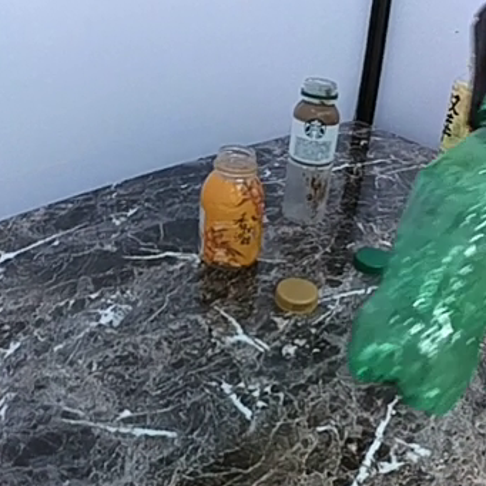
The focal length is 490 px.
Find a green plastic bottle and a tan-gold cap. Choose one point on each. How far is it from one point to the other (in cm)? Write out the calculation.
Green plastic bottle: at (462, 238), depth ~ 18.9 cm
Tan-gold cap: at (297, 294), depth ~ 44.7 cm
Offset in the image plane ~ 5.5 cm
Depth offset = 44.7 - 18.9 = 25.8 cm
Distance = sqrt(offset in the image plane**2 + depth offset**2) = sqrt(5.5**2 + 25.8**2) = 26.4 cm
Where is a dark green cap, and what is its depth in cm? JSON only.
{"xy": [369, 260], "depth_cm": 50.5}
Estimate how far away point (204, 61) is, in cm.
69.5
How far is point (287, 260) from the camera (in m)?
0.514
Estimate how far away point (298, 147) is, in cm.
52.8
